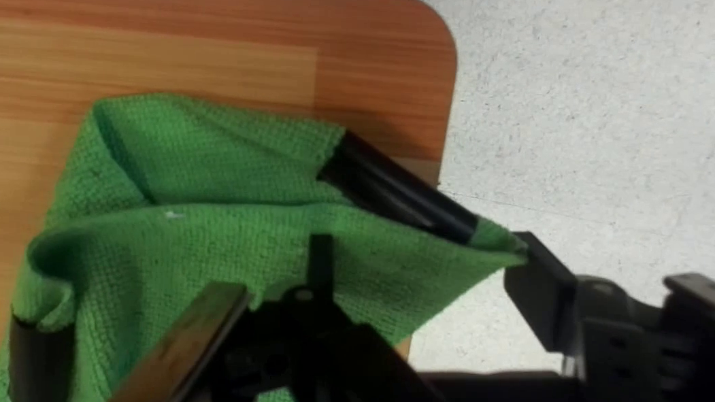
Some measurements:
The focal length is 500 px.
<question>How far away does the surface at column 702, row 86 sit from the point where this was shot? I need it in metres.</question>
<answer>0.632</answer>
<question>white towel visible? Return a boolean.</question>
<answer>False</answer>
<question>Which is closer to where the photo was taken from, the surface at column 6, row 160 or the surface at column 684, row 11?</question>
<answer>surface at column 6, row 160</answer>
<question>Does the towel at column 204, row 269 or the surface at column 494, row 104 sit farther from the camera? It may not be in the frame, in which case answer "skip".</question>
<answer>surface at column 494, row 104</answer>
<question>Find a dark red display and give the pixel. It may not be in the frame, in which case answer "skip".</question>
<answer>skip</answer>
